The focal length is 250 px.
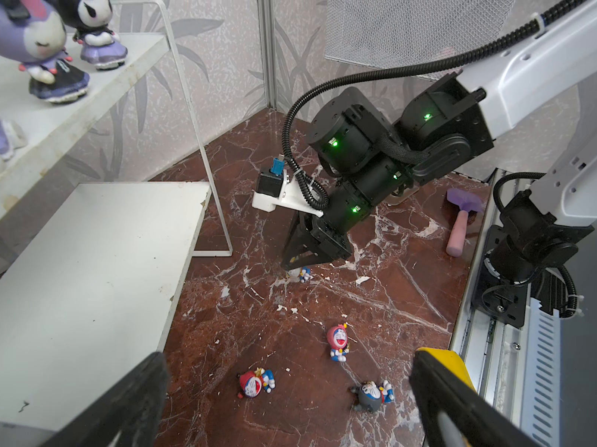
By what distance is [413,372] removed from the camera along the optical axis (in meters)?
0.095

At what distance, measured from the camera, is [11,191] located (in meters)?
0.104

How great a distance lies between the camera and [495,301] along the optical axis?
42.1cm

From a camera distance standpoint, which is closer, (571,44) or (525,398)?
(571,44)

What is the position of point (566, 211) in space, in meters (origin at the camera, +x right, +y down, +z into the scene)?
(0.333, -0.015, 0.325)

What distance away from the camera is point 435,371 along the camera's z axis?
8.2 cm

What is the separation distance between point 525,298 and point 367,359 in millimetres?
285

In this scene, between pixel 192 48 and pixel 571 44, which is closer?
pixel 571 44

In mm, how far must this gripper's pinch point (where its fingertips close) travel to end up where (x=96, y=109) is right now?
177

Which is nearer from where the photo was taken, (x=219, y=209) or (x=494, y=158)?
(x=219, y=209)

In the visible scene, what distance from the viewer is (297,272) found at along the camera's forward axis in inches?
18.16

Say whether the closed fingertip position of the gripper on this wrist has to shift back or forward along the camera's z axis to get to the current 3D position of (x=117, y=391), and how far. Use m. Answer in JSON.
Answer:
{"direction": "back", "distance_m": 0.024}

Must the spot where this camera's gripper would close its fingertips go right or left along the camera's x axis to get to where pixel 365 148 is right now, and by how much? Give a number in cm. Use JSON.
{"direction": "right", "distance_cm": 7.6}

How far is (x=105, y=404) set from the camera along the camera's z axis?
6.6 centimetres

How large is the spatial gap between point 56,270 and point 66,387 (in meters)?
0.129

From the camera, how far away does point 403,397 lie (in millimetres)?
344

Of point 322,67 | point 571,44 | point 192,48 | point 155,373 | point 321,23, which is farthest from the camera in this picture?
point 322,67

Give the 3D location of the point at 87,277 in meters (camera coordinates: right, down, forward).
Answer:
(-0.228, 0.055, 0.264)

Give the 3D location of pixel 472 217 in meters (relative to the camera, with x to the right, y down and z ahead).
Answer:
(0.373, -0.013, 0.555)

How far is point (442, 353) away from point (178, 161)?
2.292ft

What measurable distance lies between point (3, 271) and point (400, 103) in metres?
0.968

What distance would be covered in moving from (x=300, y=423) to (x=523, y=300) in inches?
15.58

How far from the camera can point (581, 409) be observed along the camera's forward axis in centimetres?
34.0

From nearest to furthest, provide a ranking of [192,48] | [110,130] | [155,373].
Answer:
[155,373], [110,130], [192,48]

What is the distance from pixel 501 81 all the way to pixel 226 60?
27.92 inches

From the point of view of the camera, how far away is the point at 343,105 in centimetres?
25.8

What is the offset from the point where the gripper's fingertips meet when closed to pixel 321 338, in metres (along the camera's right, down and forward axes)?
(0.038, 0.116, 0.296)
